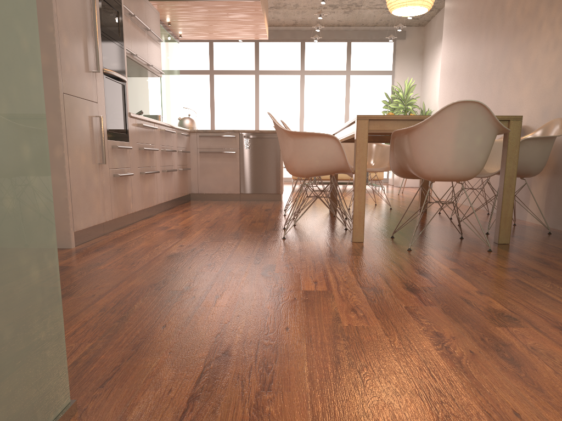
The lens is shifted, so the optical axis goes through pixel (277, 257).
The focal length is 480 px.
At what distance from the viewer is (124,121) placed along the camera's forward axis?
381 cm

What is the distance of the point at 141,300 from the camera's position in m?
1.86

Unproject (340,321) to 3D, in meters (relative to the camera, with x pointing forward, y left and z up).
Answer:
(1.63, -0.21, -0.22)

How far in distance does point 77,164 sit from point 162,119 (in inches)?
148

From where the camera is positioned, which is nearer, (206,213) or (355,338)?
(355,338)

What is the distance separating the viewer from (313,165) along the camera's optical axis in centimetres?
324

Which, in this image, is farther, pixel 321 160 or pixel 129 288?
pixel 321 160

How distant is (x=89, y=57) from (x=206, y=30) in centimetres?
546

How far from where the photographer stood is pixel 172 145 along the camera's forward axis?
5.29 metres

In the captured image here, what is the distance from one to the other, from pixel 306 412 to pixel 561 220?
358 cm

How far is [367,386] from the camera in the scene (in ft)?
3.83

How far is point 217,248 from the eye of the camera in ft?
9.67

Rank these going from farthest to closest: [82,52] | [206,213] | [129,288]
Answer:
[206,213], [82,52], [129,288]

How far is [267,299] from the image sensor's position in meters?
1.89

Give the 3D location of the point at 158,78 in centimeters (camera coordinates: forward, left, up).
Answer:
(1095, 268, 406)

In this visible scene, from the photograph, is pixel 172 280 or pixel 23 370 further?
pixel 172 280

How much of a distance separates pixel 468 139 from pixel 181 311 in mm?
1960

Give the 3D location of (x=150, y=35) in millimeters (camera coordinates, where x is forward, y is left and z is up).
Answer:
(5535, 1447, 2535)

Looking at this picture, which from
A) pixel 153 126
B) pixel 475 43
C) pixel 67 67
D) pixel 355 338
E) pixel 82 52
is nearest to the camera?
pixel 355 338

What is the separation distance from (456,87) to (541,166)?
318 cm

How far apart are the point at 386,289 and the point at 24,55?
1.57m

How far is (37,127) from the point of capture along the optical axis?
0.88 meters

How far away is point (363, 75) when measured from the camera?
10.8 metres
